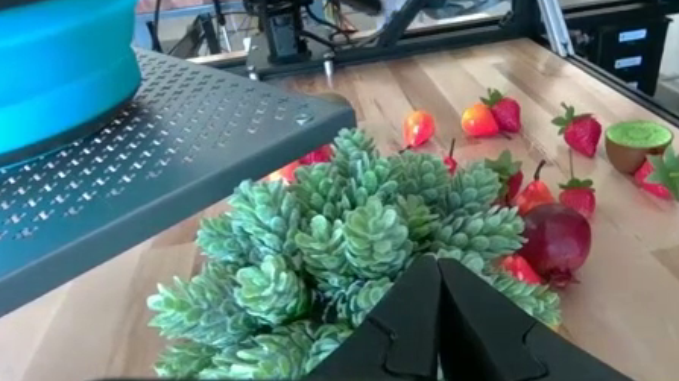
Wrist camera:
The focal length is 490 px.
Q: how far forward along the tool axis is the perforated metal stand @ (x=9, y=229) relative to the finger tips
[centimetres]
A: 7.6 cm.
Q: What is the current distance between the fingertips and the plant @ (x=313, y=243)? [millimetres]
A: 68 mm.
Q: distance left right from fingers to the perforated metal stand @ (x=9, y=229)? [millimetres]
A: Left by 158 mm.
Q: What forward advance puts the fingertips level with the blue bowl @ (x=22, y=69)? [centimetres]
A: 11.0 cm.
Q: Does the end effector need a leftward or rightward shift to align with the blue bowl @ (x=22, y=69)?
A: Left.
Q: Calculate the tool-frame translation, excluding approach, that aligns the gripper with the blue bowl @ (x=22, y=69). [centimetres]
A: Left by 16.3 cm, up by 3.9 cm.
